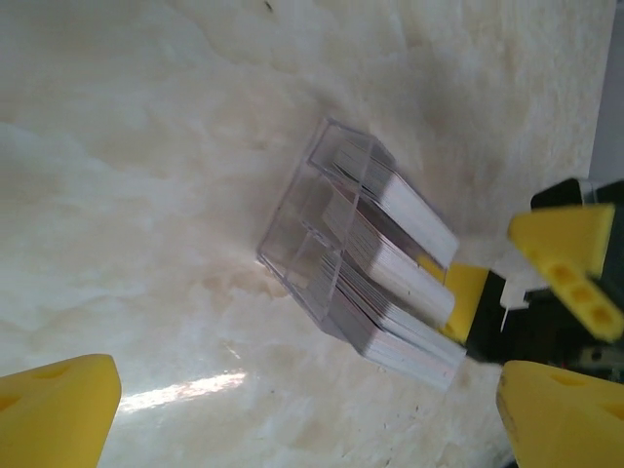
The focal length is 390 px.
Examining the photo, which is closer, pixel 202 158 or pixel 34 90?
pixel 34 90

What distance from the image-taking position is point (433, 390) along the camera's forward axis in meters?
0.362

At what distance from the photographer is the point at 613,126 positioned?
634mm

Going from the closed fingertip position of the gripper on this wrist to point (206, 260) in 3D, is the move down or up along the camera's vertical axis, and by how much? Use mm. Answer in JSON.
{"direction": "up", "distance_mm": 22}

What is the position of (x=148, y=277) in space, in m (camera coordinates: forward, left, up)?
(0.176, 0.072, -0.018)

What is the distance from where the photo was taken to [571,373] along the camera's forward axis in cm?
8.2

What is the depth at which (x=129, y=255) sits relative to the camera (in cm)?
16.9

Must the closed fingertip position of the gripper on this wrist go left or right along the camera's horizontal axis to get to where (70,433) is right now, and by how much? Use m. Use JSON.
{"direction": "left", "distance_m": 0.048}

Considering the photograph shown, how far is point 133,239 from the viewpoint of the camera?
170mm

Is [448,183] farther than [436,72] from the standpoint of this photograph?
Yes

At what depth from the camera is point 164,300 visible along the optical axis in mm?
182

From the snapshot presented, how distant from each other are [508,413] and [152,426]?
16.4 cm

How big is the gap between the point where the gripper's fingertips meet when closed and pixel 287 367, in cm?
15.2

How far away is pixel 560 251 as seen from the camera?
0.163m

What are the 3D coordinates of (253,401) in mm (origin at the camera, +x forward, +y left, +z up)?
(225, 30, -96)

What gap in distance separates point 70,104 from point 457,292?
0.250 m

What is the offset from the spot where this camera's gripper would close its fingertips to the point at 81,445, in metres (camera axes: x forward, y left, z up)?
(-0.014, 0.048, -0.010)

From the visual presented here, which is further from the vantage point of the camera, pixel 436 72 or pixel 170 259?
pixel 436 72

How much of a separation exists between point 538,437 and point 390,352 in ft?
0.296

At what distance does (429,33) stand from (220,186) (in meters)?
0.211

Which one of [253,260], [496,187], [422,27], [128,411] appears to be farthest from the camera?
[496,187]

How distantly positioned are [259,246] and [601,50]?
0.643 metres

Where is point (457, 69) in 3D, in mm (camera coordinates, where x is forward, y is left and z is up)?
(320, -128, 141)

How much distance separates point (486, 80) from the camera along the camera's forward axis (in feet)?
1.161

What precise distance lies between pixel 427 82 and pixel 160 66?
0.208 m

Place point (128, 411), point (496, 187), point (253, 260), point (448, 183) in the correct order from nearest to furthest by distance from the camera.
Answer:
point (128, 411)
point (253, 260)
point (448, 183)
point (496, 187)

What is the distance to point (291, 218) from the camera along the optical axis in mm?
226
